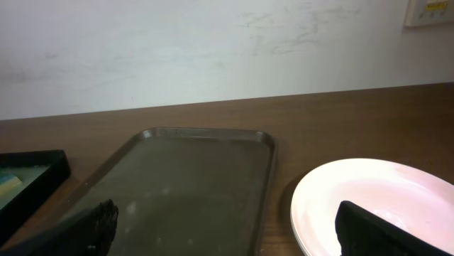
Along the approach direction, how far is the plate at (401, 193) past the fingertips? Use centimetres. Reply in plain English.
The fingertips would come level with the plate at (401, 193) after a forward move of 15.9 centimetres.
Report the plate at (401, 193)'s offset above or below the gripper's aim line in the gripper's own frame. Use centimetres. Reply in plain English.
In the tool frame, the vertical correction needed to align with the plate at (401, 193) is 12.5 centimetres down.
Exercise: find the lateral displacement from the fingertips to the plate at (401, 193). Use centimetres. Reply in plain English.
The lateral shift required before the jaws line up with the plate at (401, 193) is 22.3 centimetres right.
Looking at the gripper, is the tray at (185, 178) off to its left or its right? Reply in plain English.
To bring the tool in line with the tray at (185, 178), nudge it left.
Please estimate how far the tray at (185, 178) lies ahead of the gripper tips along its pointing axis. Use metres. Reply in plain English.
The remaining forward travel before the fingers are even with the tray at (185, 178) is 0.233 metres.
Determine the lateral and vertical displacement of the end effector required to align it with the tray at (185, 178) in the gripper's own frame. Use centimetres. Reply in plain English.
To center the tray at (185, 178) on the tool axis, the gripper moves 6.6 centimetres left and 16.0 centimetres down.
